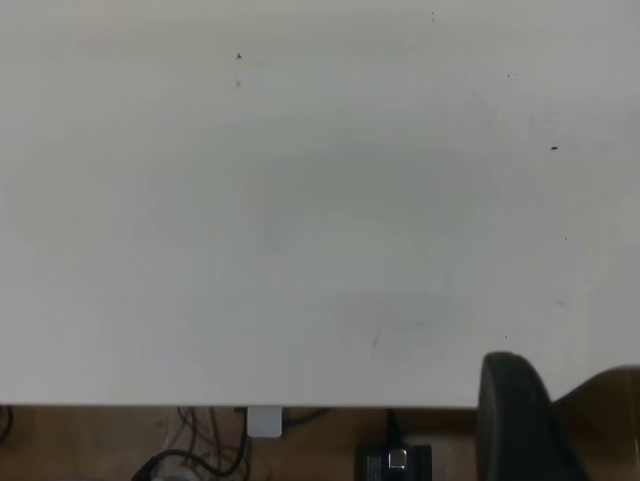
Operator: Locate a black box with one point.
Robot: (392, 474)
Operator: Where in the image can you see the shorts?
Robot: I can't tell, because I don't see any shorts.
